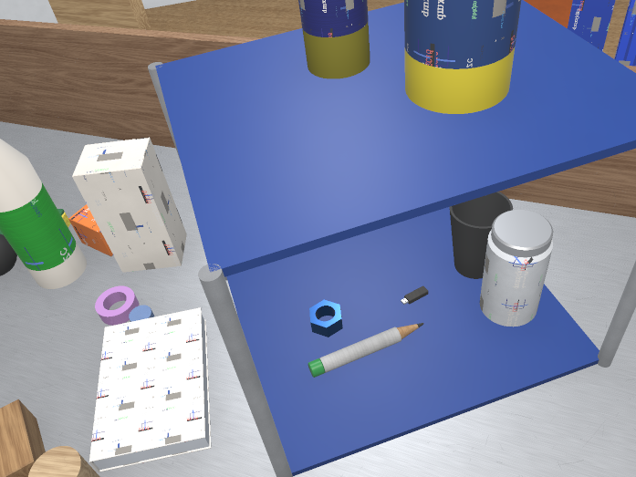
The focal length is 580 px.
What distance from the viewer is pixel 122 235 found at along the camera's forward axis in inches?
31.52

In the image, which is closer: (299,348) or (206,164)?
(206,164)

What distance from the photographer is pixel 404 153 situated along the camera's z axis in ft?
1.465

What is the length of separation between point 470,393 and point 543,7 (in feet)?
5.482

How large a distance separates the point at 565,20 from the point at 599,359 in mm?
1510

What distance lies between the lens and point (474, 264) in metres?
0.734

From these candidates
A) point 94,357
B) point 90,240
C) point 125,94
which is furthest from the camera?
point 125,94

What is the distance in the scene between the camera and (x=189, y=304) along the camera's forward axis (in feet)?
2.604

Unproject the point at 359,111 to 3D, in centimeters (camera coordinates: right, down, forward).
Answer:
(3.5, -10.7, 49.5)

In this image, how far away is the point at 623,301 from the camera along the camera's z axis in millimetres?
580

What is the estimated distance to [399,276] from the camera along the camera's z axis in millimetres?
775

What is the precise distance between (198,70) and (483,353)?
0.443m

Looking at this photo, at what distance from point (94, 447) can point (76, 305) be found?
25.1cm

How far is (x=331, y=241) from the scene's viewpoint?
0.396m

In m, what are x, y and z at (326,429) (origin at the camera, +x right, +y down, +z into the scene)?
(0.009, 0.208, 0.631)

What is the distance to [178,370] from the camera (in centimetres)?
68.6
